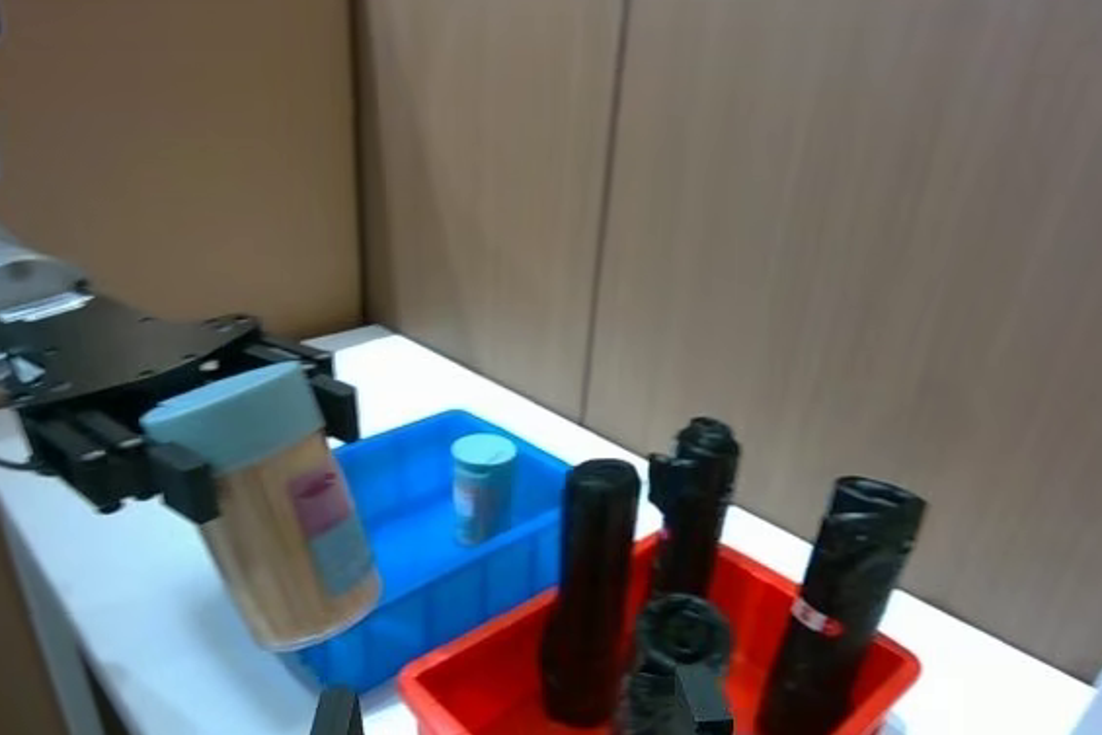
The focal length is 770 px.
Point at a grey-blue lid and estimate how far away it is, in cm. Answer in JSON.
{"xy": [244, 418], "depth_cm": 21.5}
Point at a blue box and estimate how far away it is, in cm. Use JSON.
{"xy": [445, 585], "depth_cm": 47.9}
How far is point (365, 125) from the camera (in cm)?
90.7
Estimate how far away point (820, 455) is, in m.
0.611
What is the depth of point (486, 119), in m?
0.765
